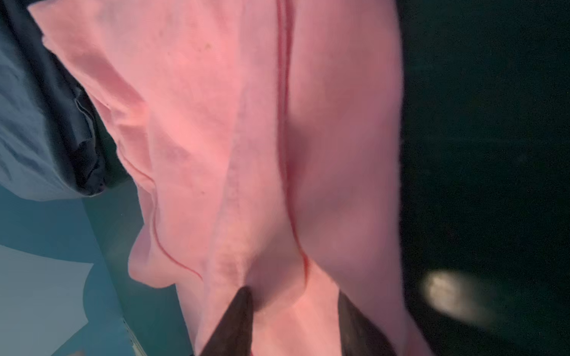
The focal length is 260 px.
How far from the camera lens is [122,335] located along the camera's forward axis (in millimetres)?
665

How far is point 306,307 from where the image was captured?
0.356 feet

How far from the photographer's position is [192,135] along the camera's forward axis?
0.109m

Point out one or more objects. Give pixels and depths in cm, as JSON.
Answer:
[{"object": "slate-blue shirt", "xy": [2, 81], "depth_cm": 24.5}]

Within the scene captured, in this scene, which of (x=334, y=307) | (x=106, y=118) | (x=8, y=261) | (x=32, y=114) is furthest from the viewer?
(x=8, y=261)

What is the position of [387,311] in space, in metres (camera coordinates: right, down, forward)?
(0.031, 0.037, 0.079)

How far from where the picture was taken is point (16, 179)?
0.318 m

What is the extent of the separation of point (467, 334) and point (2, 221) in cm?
68.0

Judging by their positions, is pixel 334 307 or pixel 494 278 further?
pixel 334 307

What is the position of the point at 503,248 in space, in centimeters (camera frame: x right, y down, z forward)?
(5.1, 1.5, 6.0)

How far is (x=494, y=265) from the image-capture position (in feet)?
0.206

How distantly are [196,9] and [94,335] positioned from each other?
2.547ft

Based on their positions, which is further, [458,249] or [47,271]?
[47,271]

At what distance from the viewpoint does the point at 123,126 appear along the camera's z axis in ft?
0.462

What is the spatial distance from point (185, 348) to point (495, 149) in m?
0.356

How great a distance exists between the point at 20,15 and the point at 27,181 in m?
0.167

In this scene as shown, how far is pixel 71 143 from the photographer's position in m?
0.257

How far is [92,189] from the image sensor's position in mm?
273
